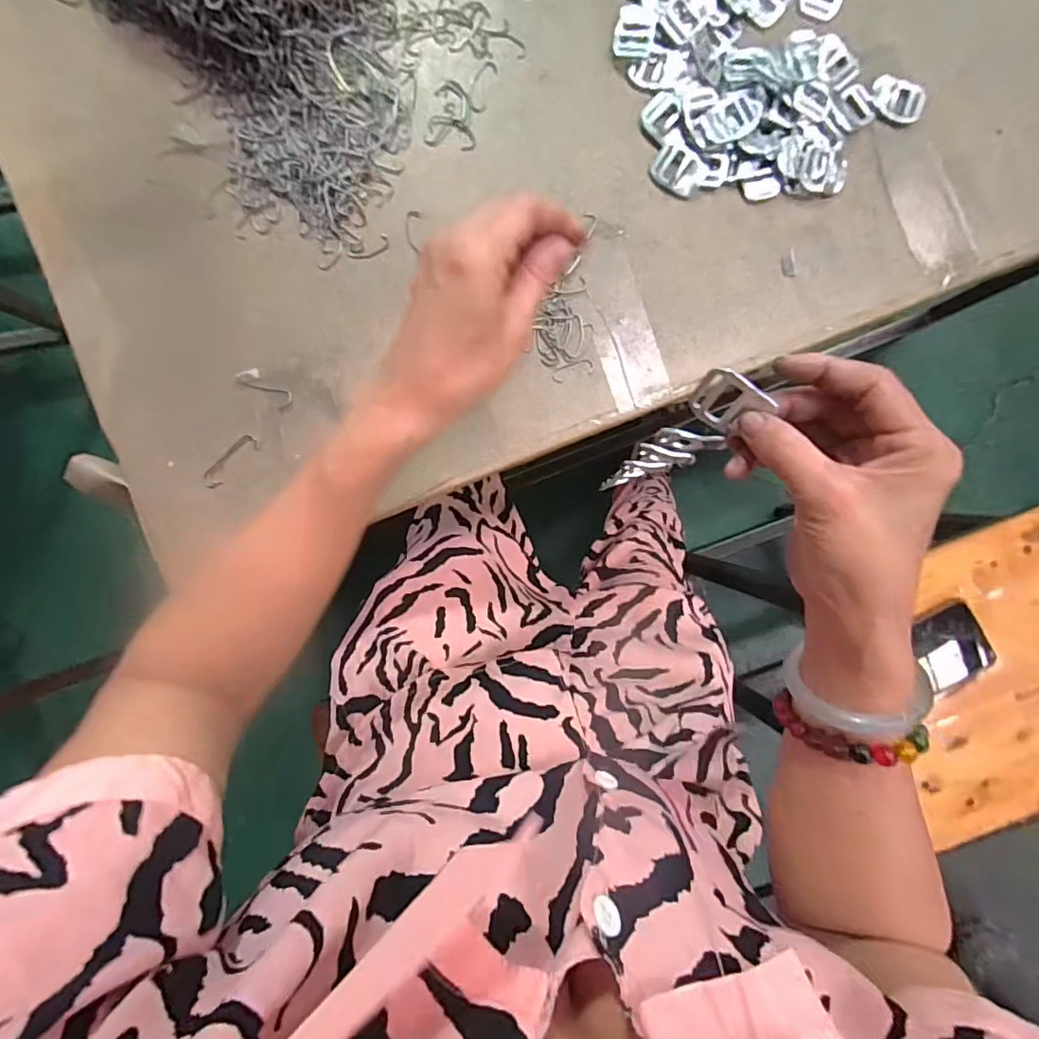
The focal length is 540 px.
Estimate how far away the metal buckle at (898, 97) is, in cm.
40.1
